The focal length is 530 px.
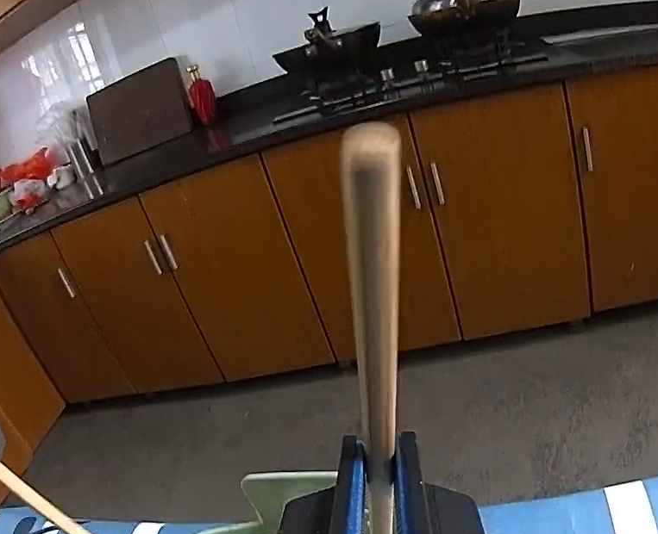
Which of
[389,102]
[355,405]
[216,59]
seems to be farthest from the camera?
[216,59]

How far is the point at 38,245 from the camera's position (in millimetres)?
1572

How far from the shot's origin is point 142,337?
5.473ft

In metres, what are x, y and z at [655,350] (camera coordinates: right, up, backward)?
(0.880, -0.213, -1.233)

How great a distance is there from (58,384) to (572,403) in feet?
5.957

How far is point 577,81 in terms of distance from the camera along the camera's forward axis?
1102mm

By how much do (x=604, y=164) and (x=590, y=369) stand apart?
1.776 ft

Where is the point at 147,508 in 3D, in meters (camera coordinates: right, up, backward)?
(-0.533, -0.674, -1.349)

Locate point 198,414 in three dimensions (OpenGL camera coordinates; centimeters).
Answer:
(-43.8, -48.0, -168.3)

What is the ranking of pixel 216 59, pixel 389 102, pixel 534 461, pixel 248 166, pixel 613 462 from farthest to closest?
pixel 216 59, pixel 248 166, pixel 389 102, pixel 534 461, pixel 613 462

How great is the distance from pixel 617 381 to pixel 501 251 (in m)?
0.463

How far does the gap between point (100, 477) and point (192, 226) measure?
875 millimetres

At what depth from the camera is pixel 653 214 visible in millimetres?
1207

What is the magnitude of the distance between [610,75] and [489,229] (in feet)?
1.654

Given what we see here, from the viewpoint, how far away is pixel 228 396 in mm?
1725

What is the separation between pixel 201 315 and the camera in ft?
5.206

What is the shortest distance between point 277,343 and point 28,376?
3.334ft

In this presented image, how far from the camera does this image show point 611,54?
3.614ft

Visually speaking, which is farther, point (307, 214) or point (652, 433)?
point (307, 214)

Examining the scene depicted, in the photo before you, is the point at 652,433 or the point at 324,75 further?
the point at 324,75

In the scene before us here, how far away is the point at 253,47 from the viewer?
1.754m

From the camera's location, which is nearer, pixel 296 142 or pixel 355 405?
pixel 296 142

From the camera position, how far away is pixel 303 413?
4.993 feet
